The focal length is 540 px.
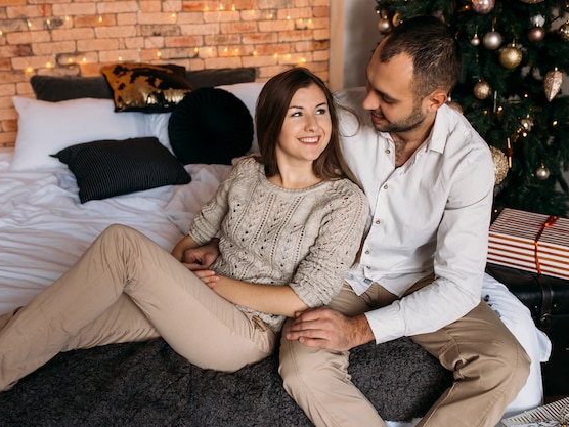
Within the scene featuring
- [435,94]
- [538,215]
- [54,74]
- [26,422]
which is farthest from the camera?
[54,74]

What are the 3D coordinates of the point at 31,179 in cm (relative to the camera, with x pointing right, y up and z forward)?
(-119, 16, 249)

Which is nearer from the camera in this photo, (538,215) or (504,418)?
(504,418)

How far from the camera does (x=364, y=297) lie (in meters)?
1.56

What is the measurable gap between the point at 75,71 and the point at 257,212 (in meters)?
2.26

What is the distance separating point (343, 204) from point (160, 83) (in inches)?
66.5

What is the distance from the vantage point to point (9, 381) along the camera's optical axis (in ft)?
3.97

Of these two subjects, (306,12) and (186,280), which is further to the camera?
(306,12)

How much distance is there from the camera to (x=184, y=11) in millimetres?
3203

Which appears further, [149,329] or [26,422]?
[149,329]

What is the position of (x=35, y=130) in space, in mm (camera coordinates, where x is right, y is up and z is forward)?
(-1228, 409, 2622)

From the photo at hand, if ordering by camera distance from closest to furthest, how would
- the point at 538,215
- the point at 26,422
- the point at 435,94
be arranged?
the point at 26,422 → the point at 435,94 → the point at 538,215

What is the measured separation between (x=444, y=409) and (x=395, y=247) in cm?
44

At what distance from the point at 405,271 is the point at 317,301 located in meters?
0.34

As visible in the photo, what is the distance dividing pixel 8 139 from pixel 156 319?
8.12 feet

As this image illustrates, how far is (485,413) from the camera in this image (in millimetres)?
1240

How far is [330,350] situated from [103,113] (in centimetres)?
195

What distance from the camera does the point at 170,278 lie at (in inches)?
50.9

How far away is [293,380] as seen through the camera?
1224 mm

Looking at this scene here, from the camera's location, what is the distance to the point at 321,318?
1271 millimetres

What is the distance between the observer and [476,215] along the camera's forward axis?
53.6 inches

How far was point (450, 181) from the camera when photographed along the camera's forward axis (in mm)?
1373

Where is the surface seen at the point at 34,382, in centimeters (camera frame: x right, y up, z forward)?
(-59, -40, 125)
